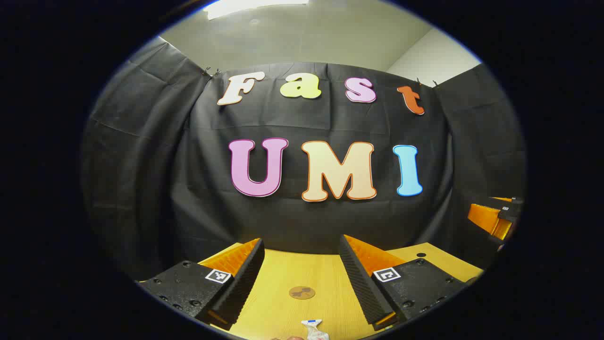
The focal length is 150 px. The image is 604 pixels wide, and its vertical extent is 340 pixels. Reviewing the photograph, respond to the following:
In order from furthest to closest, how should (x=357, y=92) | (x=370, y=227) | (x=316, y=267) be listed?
(x=357, y=92), (x=370, y=227), (x=316, y=267)

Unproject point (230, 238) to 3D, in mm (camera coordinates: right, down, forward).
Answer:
(-384, 396, 679)

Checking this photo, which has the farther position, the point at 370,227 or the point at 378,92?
the point at 378,92

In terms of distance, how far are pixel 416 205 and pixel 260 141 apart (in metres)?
0.857

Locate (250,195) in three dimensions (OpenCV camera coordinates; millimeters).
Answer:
(-242, 118, 667)

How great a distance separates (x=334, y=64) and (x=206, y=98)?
34.39 inches

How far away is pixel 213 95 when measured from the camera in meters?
0.733

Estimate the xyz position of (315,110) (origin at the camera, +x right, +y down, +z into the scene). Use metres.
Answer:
(0.068, -0.361, 0.698)

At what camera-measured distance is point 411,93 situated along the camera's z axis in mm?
663

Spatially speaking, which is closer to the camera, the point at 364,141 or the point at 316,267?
the point at 316,267

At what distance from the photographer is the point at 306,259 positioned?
0.587 meters

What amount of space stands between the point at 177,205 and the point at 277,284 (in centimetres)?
71.1

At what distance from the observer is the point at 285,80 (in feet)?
2.390

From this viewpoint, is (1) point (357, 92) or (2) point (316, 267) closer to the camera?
(2) point (316, 267)

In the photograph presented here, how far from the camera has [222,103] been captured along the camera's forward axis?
29.09 inches

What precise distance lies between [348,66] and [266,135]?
769mm

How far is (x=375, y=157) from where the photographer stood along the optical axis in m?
0.635

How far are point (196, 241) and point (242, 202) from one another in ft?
1.443

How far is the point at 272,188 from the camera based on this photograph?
665 millimetres

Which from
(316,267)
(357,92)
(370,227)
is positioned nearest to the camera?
(316,267)

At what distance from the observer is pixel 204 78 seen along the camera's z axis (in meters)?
0.724

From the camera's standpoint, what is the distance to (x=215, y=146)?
698 millimetres

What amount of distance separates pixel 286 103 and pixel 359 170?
20.68 inches
